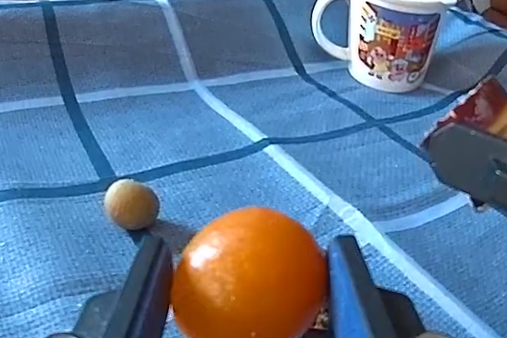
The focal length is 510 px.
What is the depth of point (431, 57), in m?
0.487
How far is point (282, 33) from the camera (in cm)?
47.5
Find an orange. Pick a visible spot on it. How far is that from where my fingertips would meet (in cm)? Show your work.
Where the fingertips would meet: at (246, 254), depth ≈ 13.1 cm
Orange: at (248, 282), depth ≈ 10.7 cm
Forward = object depth - fingertip depth = 10.7 - 13.1 = -2.4 cm
Right of the fingertips ≈ 0.0 cm
Down from the fingertips ≈ 0.0 cm
Total distance = √(forward² + right² + down²) = √((-2.4)² + 0.0² + 0.0²) = 2.4 cm
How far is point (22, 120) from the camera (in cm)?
33.1
